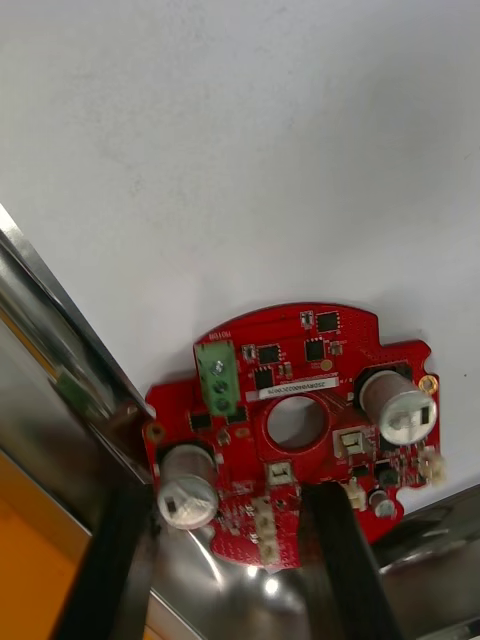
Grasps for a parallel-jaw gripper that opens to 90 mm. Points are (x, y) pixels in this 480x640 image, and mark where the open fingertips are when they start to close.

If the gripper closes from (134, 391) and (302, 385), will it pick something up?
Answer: Yes

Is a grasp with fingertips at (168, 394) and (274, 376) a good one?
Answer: Yes

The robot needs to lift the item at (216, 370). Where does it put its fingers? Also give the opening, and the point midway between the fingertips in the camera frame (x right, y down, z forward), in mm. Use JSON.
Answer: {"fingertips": [[157, 379], [275, 365]], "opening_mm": 33, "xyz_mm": [-4, 18, 112]}

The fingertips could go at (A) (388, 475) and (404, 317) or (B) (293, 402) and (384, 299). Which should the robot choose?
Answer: A

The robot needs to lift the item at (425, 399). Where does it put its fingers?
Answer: [[342, 445], [438, 354]]

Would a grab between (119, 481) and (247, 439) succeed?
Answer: Yes

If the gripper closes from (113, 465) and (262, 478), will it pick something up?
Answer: Yes

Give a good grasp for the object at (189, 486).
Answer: [[125, 484], [252, 471]]

